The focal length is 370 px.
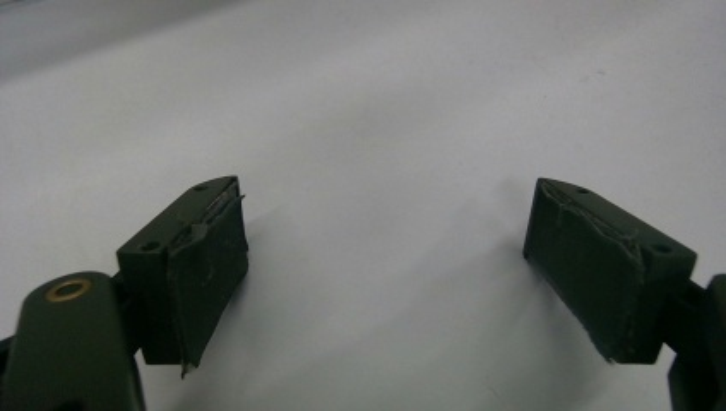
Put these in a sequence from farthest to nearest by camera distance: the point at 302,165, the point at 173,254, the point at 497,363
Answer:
1. the point at 302,165
2. the point at 497,363
3. the point at 173,254

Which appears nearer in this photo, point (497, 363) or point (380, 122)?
point (497, 363)

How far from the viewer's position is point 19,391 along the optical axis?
0.04 m

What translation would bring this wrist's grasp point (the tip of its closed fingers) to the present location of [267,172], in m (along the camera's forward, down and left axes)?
(0.006, -0.013, 0.040)

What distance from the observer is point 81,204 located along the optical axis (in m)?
0.11

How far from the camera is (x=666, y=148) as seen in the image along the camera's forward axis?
0.410 ft

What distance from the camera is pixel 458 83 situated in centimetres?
13.6

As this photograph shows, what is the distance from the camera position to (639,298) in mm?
67

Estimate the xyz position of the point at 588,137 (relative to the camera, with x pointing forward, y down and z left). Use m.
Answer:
(0.126, -0.023, -0.077)

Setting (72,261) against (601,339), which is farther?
(72,261)

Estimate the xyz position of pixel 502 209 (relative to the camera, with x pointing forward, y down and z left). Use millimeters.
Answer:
(113, 1, -43)

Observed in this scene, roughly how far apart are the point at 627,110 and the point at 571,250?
8.1cm

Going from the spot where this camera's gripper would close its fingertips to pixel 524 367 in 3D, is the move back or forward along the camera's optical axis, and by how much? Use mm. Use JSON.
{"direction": "back", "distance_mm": 18}

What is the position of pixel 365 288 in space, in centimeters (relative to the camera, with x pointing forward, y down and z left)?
(10.2, 2.3, -0.1)

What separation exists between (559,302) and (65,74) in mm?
181

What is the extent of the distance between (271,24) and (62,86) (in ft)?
0.26

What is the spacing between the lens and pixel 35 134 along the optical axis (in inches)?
4.82

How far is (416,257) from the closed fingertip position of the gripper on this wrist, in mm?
15

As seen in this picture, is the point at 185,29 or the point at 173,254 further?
the point at 185,29

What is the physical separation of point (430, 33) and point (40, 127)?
0.14 m

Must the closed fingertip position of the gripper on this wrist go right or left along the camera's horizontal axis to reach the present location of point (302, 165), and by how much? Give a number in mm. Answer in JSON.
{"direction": "left", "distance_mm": 29}

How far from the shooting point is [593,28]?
0.496ft

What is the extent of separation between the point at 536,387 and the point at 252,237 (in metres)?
0.09

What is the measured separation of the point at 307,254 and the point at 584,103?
0.367 feet

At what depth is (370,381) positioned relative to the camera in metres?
0.09

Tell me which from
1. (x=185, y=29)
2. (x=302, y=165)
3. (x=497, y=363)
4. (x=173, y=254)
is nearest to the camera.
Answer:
(x=173, y=254)

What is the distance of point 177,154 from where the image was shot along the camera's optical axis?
0.394 ft
